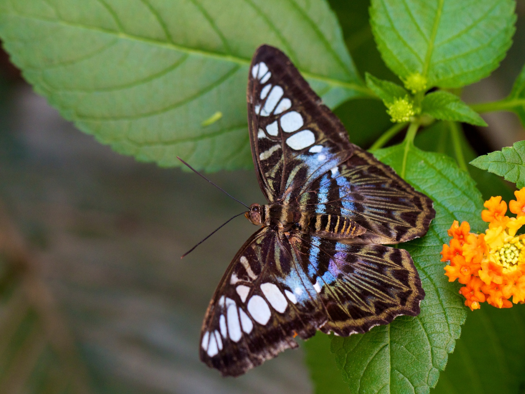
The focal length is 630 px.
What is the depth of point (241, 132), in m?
0.209
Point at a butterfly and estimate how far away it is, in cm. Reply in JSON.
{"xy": [312, 231], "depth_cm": 17.6}
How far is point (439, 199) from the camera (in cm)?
17.3
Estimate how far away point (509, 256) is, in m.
0.154
